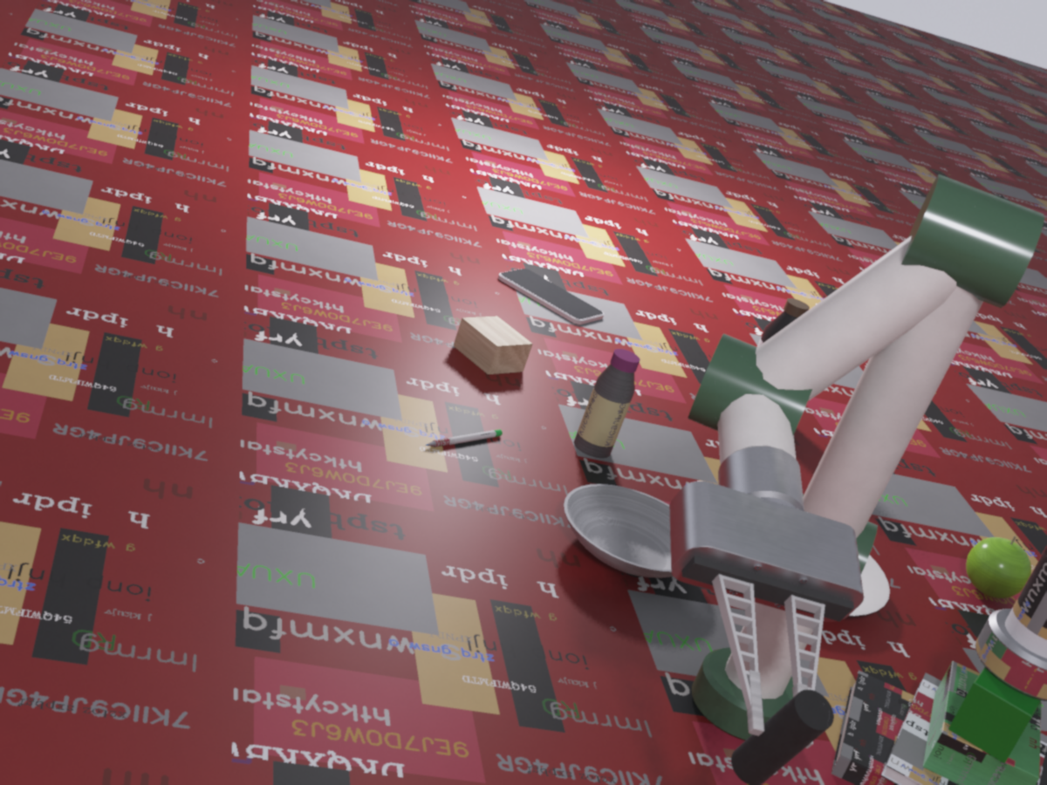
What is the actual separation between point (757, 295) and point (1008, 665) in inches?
46.06

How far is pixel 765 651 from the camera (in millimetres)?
1184

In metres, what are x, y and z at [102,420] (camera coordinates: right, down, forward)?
(-0.390, 0.026, 1.336)

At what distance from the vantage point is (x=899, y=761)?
3.895 ft

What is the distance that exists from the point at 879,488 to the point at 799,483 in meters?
0.138

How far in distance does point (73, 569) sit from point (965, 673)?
2.502 feet

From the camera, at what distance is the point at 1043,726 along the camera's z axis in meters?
1.371

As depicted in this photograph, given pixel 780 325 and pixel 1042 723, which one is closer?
pixel 1042 723

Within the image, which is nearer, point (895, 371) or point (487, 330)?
point (895, 371)

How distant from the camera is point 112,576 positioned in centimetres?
113.5

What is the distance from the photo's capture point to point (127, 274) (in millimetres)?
1630

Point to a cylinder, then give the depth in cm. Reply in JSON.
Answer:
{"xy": [783, 737], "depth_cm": 85.3}

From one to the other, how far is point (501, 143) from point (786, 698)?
156.8 centimetres

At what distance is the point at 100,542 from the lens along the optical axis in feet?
3.838

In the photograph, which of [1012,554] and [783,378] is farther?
[1012,554]

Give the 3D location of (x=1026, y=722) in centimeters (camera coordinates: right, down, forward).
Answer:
(39.9, 26.2, 114.2)

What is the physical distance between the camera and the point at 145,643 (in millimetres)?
1076

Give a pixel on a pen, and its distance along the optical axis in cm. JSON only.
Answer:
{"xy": [465, 438], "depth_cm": 151.6}

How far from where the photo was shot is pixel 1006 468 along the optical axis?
193.7cm
